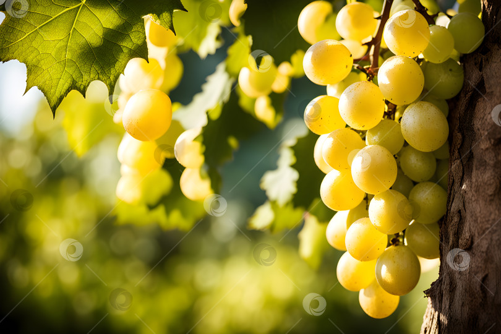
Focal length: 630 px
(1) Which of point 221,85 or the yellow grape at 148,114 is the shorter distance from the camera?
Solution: yellow grape at 148,114
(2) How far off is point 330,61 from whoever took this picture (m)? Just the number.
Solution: 0.219
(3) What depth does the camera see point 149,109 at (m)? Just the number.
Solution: 0.235
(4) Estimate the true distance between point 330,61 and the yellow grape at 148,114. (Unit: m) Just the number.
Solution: 0.070
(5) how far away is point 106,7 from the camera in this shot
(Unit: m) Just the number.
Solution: 0.209
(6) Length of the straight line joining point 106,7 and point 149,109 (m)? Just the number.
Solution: 0.042
